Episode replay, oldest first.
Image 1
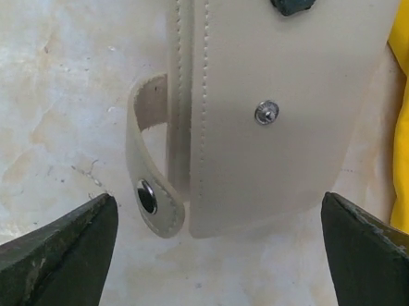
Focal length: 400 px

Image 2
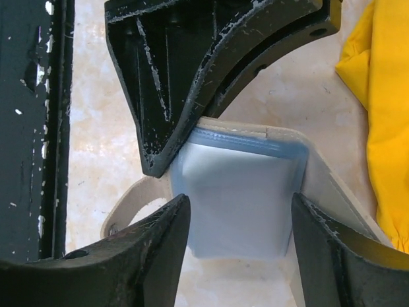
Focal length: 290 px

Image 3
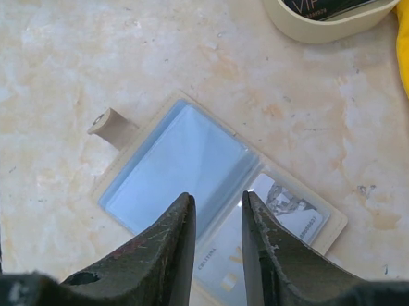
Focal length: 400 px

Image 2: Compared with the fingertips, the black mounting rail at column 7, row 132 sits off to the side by 199 millimeters to the left.
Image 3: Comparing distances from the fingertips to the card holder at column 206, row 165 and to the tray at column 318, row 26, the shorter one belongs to the card holder.
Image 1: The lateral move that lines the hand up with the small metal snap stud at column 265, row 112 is 16 millimeters to the right.
